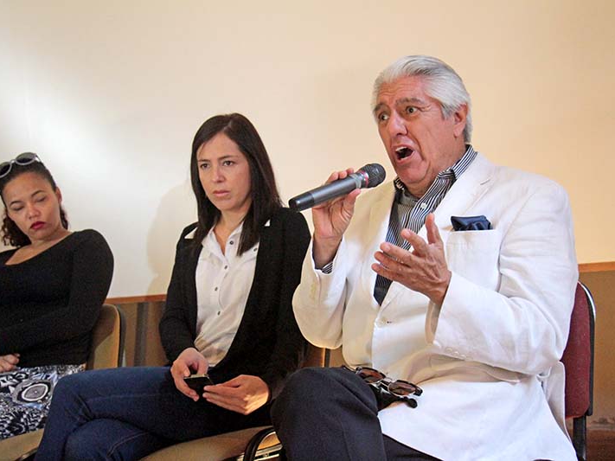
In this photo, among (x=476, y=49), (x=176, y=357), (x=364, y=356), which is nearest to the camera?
(x=364, y=356)

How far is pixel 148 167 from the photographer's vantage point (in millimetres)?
2926

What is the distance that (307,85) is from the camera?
8.72ft

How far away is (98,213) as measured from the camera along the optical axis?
9.87ft

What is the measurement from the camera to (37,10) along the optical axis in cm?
307

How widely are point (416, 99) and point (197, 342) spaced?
35.7 inches

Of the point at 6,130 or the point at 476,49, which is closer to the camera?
the point at 476,49

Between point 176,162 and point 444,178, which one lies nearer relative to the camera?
point 444,178

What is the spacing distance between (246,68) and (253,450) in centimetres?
161

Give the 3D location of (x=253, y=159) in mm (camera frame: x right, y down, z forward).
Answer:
(-159, -207, 2229)

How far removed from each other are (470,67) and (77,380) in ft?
4.87

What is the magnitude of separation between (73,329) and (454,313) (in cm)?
134

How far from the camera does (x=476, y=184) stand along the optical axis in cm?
170

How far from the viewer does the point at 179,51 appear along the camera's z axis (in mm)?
2896

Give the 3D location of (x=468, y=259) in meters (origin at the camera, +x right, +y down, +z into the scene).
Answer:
(0.33, 0.06, 1.56)

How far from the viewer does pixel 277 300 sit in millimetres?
2058

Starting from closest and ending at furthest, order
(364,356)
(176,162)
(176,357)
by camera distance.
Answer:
1. (364,356)
2. (176,357)
3. (176,162)

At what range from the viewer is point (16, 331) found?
2.32 meters

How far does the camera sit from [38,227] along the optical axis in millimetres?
2599

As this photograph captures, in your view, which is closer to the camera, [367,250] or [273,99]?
[367,250]

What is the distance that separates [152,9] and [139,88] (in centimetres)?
31

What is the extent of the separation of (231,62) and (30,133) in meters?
0.90

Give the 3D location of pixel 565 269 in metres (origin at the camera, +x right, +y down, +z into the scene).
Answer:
(0.50, 0.08, 1.50)
